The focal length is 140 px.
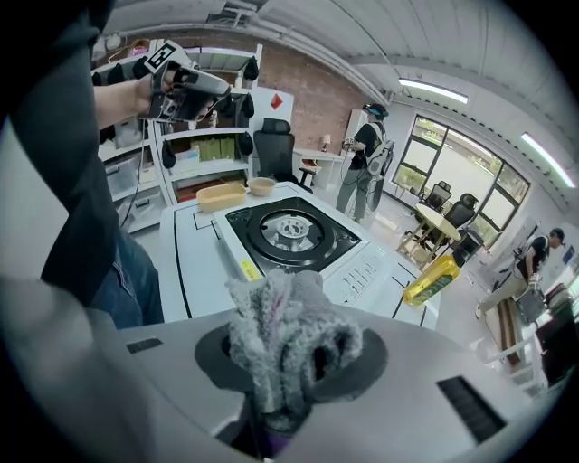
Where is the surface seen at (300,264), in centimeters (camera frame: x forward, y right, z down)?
(22.2, 1.3, 5.2)

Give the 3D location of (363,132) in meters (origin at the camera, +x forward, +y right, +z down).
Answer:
(1.182, 0.758, -1.088)

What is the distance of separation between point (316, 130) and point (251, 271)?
3315mm

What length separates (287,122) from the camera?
4.528 feet

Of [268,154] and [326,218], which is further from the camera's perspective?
[268,154]

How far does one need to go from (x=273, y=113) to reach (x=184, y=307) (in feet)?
6.525

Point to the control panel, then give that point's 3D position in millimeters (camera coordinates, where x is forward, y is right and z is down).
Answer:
[361,270], at (217, 118, 65)

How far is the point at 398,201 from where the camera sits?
138.36 inches

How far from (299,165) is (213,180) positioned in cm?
144.2

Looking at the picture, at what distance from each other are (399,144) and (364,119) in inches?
58.16

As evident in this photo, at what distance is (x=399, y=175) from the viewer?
3442 mm

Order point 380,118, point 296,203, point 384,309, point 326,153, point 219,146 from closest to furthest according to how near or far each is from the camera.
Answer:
point 384,309, point 296,203, point 380,118, point 219,146, point 326,153

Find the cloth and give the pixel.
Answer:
[288,339]

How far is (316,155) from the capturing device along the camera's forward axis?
229.4cm

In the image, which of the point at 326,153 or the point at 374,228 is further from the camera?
the point at 326,153

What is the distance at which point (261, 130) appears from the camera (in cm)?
129.9

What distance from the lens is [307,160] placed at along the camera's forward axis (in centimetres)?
234.4

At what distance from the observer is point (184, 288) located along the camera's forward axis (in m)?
0.227

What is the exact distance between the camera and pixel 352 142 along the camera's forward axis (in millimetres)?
1331
